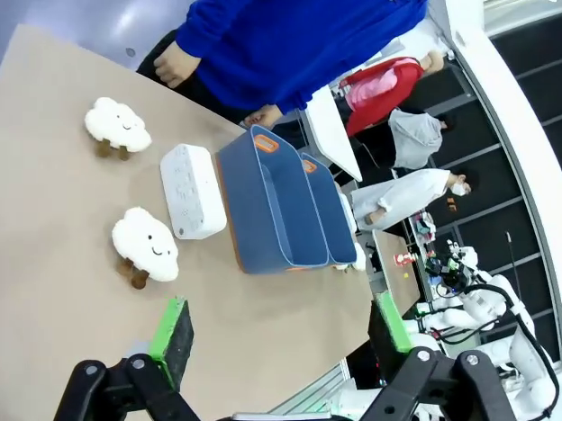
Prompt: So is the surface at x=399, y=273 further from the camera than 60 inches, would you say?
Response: yes

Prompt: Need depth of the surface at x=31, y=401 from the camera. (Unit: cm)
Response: 20.5 centimeters or so.

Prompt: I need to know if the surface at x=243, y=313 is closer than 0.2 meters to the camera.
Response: no

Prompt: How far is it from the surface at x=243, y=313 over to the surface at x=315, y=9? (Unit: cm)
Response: Somewhere around 61.9 centimeters.

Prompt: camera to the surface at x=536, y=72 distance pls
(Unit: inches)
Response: Close to 131.7 inches.

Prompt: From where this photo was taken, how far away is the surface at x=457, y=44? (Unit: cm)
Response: Depth: 382.6 centimeters.

